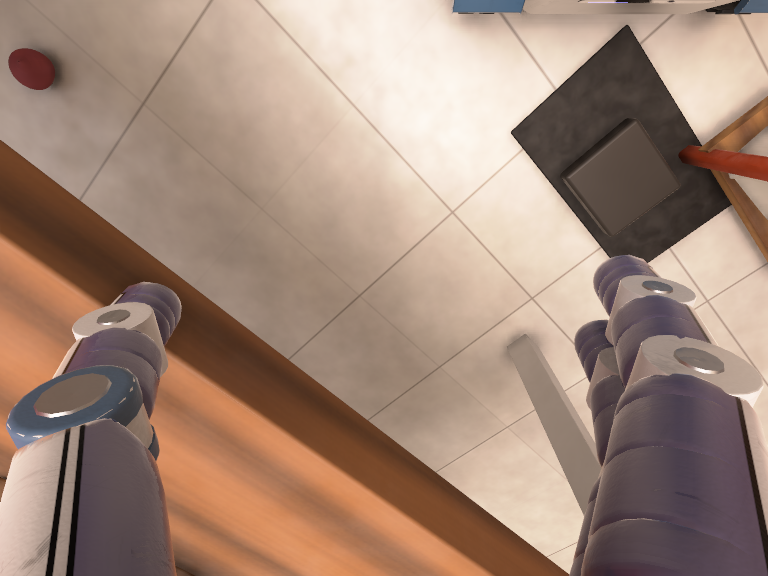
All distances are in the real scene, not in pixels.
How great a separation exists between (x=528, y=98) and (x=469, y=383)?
706 mm

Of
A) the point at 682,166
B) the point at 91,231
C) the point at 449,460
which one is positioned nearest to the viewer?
the point at 91,231

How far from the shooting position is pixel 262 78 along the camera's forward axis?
0.757 metres

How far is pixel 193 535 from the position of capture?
7.28 inches

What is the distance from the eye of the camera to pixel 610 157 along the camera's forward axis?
2.494 feet

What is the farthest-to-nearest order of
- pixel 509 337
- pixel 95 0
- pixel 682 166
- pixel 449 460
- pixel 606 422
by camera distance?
pixel 449 460, pixel 509 337, pixel 682 166, pixel 95 0, pixel 606 422

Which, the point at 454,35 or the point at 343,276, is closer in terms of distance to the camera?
the point at 454,35

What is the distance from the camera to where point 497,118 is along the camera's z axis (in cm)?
77.8

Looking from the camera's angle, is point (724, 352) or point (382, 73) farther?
point (382, 73)

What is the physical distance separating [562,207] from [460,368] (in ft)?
1.563

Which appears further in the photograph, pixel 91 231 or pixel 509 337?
pixel 509 337

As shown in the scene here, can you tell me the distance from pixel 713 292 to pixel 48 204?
120.9 centimetres

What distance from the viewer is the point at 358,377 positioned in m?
1.068

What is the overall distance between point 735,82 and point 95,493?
42.31 inches

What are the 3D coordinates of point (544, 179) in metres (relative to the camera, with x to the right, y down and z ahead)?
(0.342, -0.231, 0.828)

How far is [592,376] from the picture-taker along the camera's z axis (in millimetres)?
114

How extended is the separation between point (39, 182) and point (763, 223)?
1097 millimetres

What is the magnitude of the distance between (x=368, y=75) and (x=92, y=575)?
2.732 ft

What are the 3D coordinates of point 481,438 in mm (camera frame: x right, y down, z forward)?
(290, 448, 1157)

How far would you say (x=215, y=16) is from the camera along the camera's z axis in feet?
2.344

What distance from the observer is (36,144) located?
82.0 centimetres

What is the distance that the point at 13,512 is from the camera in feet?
0.178

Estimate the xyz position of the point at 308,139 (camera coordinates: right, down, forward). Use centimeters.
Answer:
(-15.6, -30.7, 80.3)
